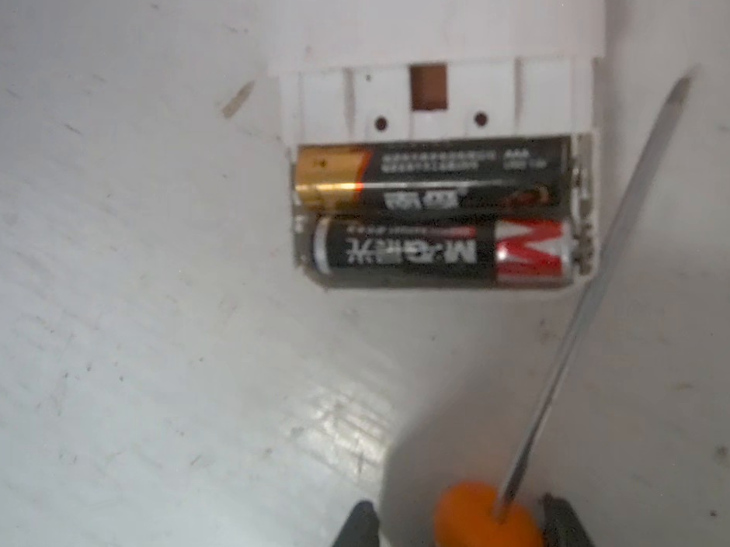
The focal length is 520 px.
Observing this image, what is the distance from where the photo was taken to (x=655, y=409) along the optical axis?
8.5cm

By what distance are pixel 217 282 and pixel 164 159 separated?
24 millimetres

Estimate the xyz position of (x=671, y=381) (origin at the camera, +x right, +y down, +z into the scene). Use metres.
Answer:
(0.053, 0.018, 0.084)

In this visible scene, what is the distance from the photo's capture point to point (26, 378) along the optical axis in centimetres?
12.3

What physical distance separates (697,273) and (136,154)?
0.10m

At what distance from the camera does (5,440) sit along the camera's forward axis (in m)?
0.13

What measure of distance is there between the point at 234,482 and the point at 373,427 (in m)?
0.03

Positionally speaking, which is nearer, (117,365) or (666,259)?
(666,259)

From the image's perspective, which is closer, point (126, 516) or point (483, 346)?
point (483, 346)

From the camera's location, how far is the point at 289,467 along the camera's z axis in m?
0.11

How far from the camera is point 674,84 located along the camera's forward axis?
75 millimetres

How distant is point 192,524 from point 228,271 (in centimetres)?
4.9

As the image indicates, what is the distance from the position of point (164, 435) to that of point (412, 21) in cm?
8.9

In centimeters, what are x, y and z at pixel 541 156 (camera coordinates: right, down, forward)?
(2.7, -1.7, 7.5)

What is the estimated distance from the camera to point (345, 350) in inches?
4.01

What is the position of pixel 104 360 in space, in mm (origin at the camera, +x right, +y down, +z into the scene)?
(-50, 15, 117)

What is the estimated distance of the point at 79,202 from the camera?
4.44 inches

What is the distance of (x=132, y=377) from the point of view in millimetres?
116

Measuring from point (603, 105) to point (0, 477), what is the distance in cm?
14.0

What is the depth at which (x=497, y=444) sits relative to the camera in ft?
0.32
